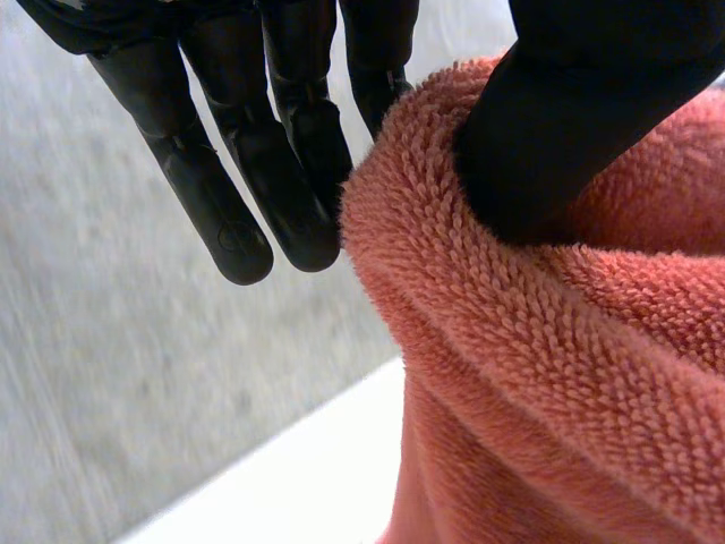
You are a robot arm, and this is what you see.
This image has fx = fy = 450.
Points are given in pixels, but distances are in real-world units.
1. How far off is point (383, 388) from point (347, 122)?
around 535 millimetres
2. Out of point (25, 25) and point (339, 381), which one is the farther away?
point (339, 381)
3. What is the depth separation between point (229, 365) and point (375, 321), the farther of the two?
around 213 millimetres
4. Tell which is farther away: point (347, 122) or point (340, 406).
point (347, 122)
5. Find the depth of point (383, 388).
around 701 millimetres
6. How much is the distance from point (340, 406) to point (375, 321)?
around 202 millimetres
